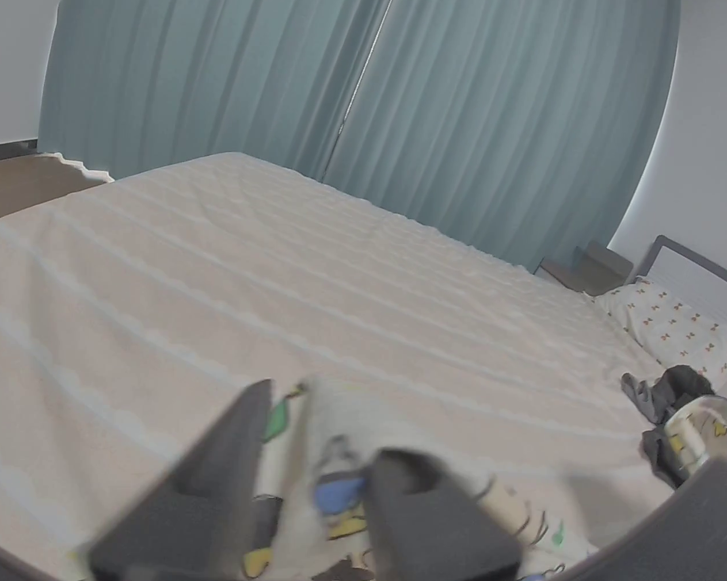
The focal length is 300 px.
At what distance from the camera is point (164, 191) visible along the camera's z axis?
1.412 feet

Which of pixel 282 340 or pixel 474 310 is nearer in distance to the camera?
pixel 282 340

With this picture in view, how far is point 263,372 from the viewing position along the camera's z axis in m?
0.247

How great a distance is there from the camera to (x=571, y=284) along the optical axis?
1.433m

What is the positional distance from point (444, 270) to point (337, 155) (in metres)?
0.749

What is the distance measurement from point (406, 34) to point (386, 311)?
45.89 inches

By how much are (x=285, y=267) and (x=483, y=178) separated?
1175 mm

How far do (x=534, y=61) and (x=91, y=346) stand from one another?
166.5 centimetres

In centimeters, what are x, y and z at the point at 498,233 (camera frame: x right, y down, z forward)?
(66.1, -25.2, 140.5)

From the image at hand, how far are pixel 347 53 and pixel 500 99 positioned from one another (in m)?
0.691

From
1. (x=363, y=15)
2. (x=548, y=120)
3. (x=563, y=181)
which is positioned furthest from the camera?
(x=563, y=181)

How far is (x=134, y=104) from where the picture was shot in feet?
3.130

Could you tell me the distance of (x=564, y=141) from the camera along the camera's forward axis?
1208 mm

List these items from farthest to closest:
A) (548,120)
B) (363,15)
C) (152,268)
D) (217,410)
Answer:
(548,120)
(363,15)
(152,268)
(217,410)

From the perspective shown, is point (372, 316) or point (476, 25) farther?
point (476, 25)

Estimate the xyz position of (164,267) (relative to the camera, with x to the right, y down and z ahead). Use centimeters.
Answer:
(-22.0, -1.9, 28.6)

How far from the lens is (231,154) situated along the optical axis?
2.823 ft

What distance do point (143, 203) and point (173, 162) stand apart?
1.030 m

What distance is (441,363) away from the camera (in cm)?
38.2

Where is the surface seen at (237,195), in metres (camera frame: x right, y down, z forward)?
(-0.258, -0.191, 0.555)

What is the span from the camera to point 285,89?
39.56 inches

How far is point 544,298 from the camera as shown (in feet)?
2.975

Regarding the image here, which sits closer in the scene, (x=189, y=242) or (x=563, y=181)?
(x=189, y=242)
